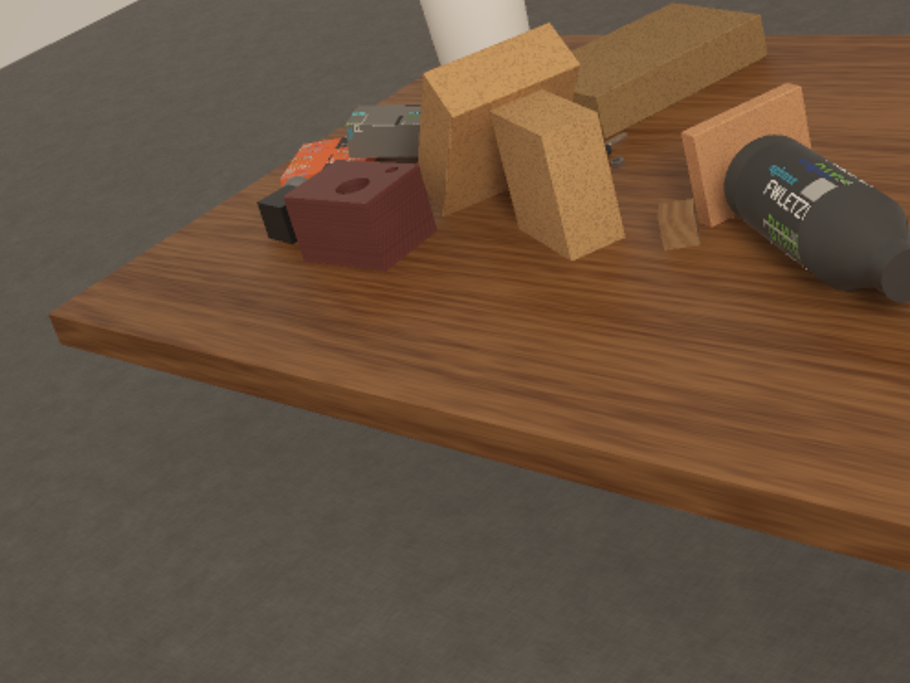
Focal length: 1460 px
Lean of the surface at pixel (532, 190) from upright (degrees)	0
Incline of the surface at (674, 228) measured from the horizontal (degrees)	90
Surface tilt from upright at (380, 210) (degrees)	0
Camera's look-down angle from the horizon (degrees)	28
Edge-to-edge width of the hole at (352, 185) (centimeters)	2.5
